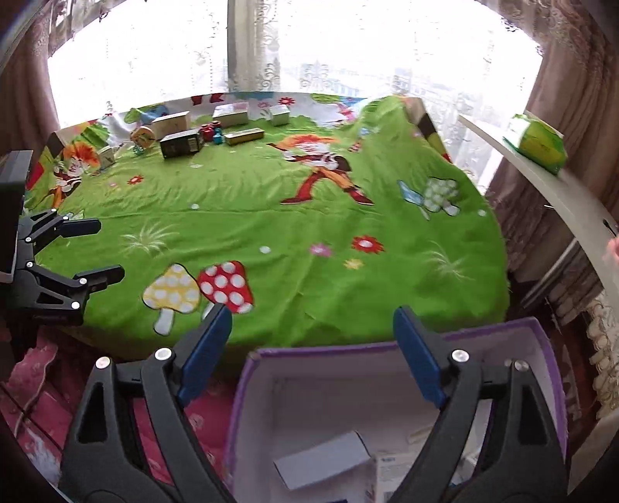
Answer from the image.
pixel (452, 301) z-depth: 19 centimetres
camera range to the purple box at (387, 346): 16 centimetres
the purple box at (387, 346) distance from pixel (452, 301): 9 centimetres
pixel (506, 147) minus pixel (156, 243) depth: 8 centimetres
farther one between pixel (440, 173) and pixel (336, 175): pixel (336, 175)
camera-to-pixel (464, 180) distance: 26 centimetres
depth reading for pixel (219, 103): 55 centimetres
